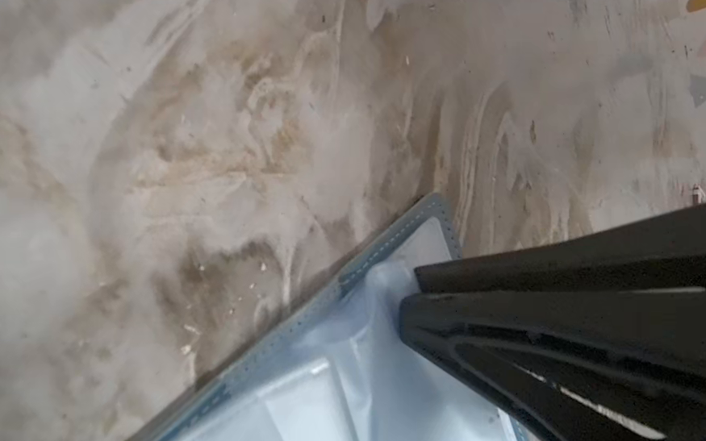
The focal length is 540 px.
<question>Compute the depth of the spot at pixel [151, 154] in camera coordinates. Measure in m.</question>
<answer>Around 0.098 m.</answer>
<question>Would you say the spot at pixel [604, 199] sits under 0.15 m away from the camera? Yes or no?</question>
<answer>No.</answer>
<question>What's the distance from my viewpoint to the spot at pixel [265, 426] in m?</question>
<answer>Around 0.110 m.</answer>
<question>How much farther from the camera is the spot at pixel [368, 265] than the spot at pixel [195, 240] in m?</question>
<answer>Around 0.043 m.</answer>
